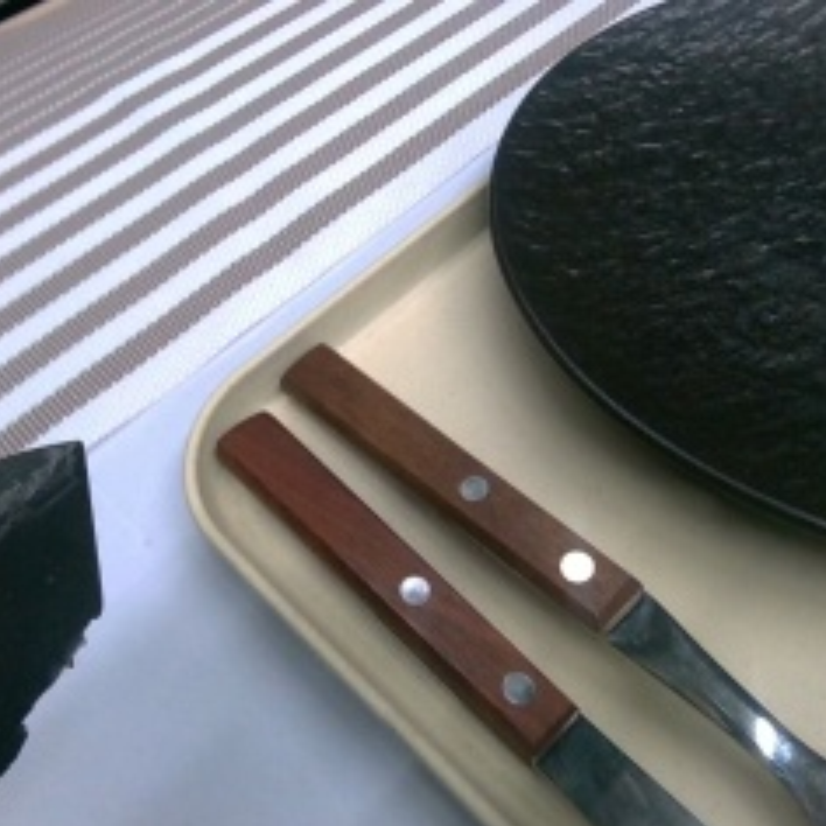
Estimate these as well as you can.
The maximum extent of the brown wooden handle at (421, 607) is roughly 0.097m.
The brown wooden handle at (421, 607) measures 0.013m across.
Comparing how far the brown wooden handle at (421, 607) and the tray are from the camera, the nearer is the brown wooden handle.
